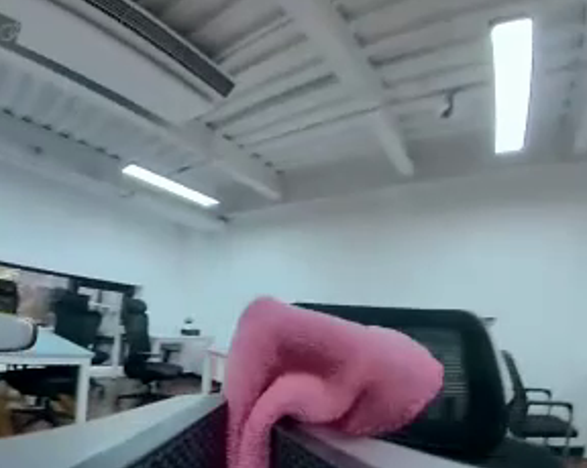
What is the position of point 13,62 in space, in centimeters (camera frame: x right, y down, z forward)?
(-191.5, -126.8, 148.2)

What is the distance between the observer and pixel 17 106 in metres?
2.425

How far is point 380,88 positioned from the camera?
2308 millimetres

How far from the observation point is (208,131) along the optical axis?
9.916 feet

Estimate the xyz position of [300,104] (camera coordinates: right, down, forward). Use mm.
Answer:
(82, -1175, 2706)

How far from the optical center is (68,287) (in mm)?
3381

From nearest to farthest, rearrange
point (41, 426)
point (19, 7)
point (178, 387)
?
point (19, 7) → point (41, 426) → point (178, 387)

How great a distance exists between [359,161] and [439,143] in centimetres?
90.4

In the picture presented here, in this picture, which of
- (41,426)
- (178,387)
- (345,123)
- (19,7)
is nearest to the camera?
(19,7)

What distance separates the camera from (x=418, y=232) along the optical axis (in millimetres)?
3116

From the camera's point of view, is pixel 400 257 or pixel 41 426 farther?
pixel 400 257

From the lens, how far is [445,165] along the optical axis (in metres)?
3.058

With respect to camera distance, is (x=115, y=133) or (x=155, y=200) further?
(x=155, y=200)

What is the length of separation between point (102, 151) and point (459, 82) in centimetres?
395.1

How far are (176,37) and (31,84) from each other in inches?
72.78

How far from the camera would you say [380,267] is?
128.36 inches

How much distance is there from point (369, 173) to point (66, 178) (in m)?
3.464

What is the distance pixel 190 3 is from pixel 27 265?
341.4 cm

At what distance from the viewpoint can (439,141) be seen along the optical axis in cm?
313.7

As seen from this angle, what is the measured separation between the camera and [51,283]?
320.7cm

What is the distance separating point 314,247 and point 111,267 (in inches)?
111.99

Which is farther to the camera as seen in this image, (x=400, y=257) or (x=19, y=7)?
(x=400, y=257)

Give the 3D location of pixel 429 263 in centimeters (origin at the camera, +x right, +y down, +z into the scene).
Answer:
(135.8, 28.4, 299.4)
